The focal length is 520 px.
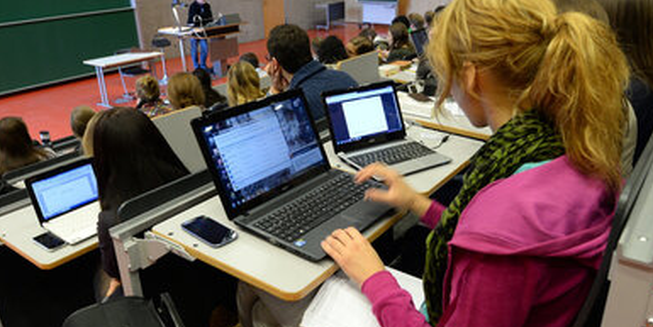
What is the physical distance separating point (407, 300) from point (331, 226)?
0.38 metres

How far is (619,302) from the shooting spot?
2.35 feet

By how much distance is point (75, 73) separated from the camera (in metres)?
8.28

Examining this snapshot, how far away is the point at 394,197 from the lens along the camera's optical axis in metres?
1.49

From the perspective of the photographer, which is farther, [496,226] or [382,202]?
[382,202]

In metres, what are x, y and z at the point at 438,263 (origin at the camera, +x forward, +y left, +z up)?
(1.07, -0.23, -0.21)

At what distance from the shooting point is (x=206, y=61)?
8.78 metres

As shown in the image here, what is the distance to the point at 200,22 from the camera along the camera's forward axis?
7975 mm

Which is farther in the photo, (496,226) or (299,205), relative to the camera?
(299,205)

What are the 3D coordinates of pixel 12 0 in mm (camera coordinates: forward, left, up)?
(7318, 4378, 2278)

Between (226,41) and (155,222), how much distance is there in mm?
7203

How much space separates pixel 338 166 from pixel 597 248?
1115mm

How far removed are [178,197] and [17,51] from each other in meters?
7.33

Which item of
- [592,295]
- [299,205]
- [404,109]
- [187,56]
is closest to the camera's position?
[592,295]

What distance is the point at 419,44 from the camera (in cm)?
431

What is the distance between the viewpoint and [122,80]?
26.6 feet

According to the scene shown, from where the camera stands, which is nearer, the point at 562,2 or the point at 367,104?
the point at 562,2

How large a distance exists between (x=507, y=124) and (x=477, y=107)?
12 centimetres

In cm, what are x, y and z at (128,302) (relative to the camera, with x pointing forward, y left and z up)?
(146, 55, -39)

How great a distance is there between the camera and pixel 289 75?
3.08m

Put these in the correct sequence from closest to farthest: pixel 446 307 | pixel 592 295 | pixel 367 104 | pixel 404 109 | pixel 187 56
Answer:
pixel 592 295 < pixel 446 307 < pixel 367 104 < pixel 404 109 < pixel 187 56

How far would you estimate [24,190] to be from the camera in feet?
7.88

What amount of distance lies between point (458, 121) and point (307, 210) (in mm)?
1140
